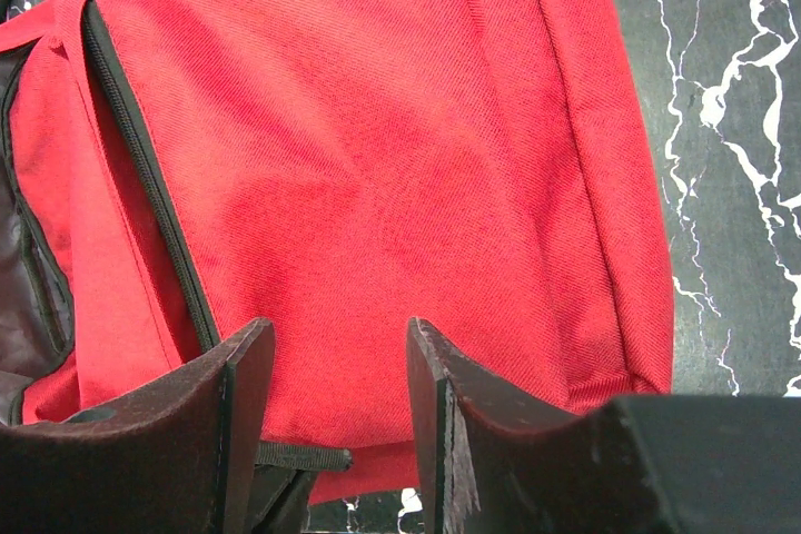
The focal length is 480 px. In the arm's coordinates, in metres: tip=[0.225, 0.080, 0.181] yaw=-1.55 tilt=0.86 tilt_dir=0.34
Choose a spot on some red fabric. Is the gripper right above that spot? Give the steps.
Red fabric: at (398, 141)
Going straight down, the gripper lands at: (388, 304)
Gap right in the picture ≈ 0.006 m
Gap up in the picture ≈ 0.066 m
Picture right, in the arm's axes = (cos(yaw), sin(yaw)) = (cos(-1.55), sin(-1.55)) = (0.021, -1.000)
Picture up, in the arm's axes = (-sin(yaw), cos(yaw)) = (1.000, 0.021)
Move = gap right × picture right + gap up × picture up = 0.006 × (0.021, -1.000) + 0.066 × (1.000, 0.021) = (0.066, -0.005) m
Goal = tip + move = (0.225, 0.080) + (0.066, -0.005) = (0.291, 0.075) m
Length of the move = √(0.066² + (-0.005)²) = 0.066 m
Lined up (within 0.02 m)? 0.066 ≥ 0.02, so no
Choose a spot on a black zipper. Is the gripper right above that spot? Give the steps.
Black zipper: at (100, 52)
Going straight down, the gripper lands at: (388, 304)
Gap right in the picture ≈ -0.121 m
Gap up in the picture ≈ 0.109 m
Picture right, in the arm's axes = (cos(yaw), sin(yaw)) = (cos(-1.55), sin(-1.55)) = (0.021, -1.000)
Picture up, in the arm's axes = (-sin(yaw), cos(yaw)) = (1.000, 0.021)
Move = gap right × picture right + gap up × picture up = -0.121 × (0.021, -1.000) + 0.109 × (1.000, 0.021) = (0.106, 0.123) m
Goal = tip + move = (0.225, 0.080) + (0.106, 0.123) = (0.331, 0.203) m
Length of the move = √(0.106² + 0.123²) = 0.162 m
Lined up (within 0.02 m)? 0.162 ≥ 0.02, so no
